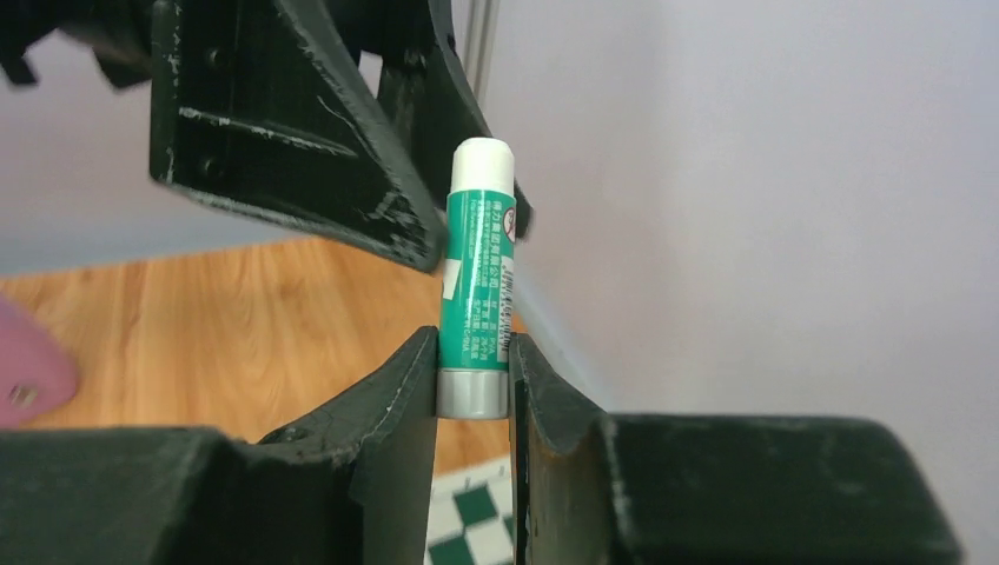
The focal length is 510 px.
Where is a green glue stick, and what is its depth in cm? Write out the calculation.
Location: (476, 305)
Edges: (471, 419), (485, 138)
Span in the image = sqrt((485 - 471)**2 + (419 - 138)**2) = 281 px
Actual span ~ 7.4 cm
Distance = focal length * actual span / span in the image = 510 * 7.4 / 281 = 13.4 cm
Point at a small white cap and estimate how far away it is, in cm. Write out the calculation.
Location: (483, 155)
Edges: (453, 164), (514, 167)
Span in the image = sqrt((514 - 453)**2 + (167 - 164)**2) = 61 px
Actual span ~ 1.7 cm
Distance = focal length * actual span / span in the image = 510 * 1.7 / 61 = 14.2 cm
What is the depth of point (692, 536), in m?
0.03
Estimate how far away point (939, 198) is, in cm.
27.8
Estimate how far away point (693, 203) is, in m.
0.43
